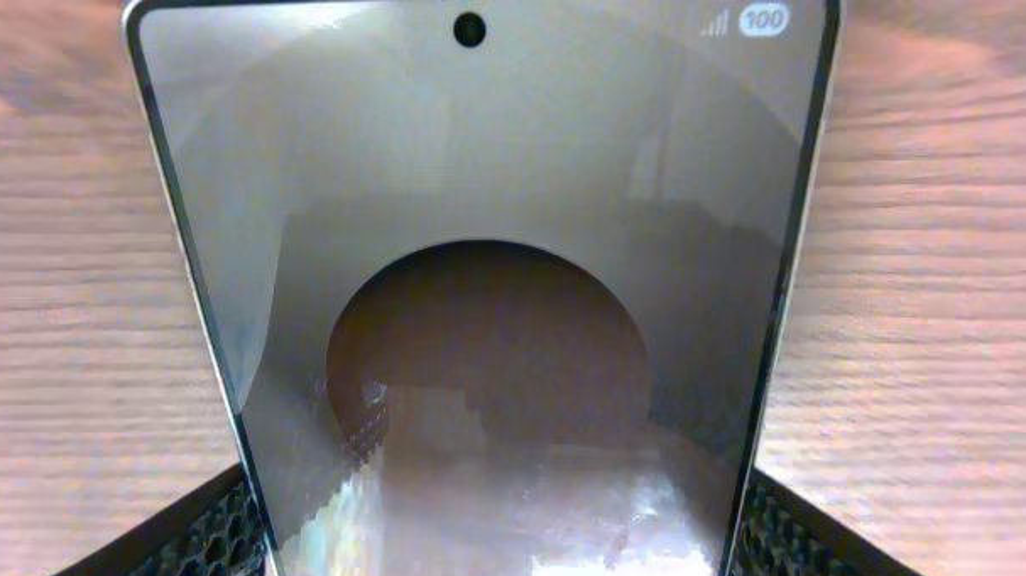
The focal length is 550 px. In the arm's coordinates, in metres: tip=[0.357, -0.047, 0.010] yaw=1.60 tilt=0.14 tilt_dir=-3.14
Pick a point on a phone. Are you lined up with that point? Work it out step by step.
Phone: pixel (489, 179)
Going straight down, the gripper lands at: (493, 498)
Offset right in the picture: about 0.000 m
Offset up in the picture: about 0.054 m
Picture right, in the arm's axes = (cos(yaw), sin(yaw)) = (cos(1.60), sin(1.60)) = (-0.029, 1.000)
Picture up, in the arm's axes = (-sin(yaw), cos(yaw)) = (-1.000, -0.029)
Move = offset right * picture right + offset up * picture up = 0.000 * (-0.029, 1.000) + 0.054 * (-1.000, -0.029) = (-0.054, -0.002) m
Goal = tip + move = (0.357, -0.047) + (-0.054, -0.002) = (0.303, -0.049) m
Distance to move = sqrt((-0.054)^2 + (-0.002)^2) = 0.054 m
Lined up (within 0.02 m)? 0.054 >= 0.02, so no
